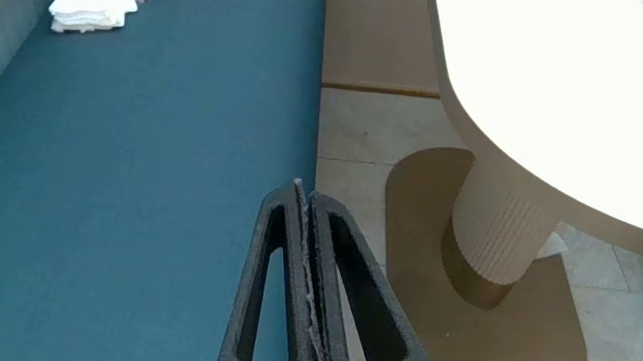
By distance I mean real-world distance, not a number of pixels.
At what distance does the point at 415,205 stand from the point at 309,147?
0.629 metres

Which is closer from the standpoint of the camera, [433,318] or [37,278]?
[37,278]

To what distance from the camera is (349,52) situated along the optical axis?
1.667 metres

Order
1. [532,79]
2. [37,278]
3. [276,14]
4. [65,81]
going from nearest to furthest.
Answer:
[532,79]
[37,278]
[65,81]
[276,14]

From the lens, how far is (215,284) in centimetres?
61.4

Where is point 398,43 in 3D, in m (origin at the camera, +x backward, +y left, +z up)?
(-1.641, -0.209, 0.379)

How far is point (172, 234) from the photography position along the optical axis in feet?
2.151

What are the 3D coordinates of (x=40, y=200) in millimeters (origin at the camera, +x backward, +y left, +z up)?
(-669, 353, -24)

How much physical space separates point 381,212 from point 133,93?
0.726m

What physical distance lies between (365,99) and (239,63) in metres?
0.831

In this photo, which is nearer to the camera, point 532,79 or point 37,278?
point 532,79

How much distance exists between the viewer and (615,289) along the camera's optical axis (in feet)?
4.354

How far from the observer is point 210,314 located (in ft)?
1.924

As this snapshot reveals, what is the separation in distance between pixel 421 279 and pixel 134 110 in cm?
71.5

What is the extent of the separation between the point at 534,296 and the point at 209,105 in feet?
2.680

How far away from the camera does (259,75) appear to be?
0.910 m

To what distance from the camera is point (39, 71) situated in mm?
862

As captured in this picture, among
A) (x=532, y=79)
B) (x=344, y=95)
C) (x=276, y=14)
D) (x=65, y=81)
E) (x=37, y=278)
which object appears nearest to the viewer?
(x=532, y=79)

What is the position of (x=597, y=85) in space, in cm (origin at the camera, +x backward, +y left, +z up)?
(-45.4, -20.4, 7.0)

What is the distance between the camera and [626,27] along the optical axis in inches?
20.66

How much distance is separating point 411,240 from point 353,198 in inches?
7.42

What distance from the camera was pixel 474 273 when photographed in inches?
44.00

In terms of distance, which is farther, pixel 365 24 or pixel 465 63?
pixel 365 24
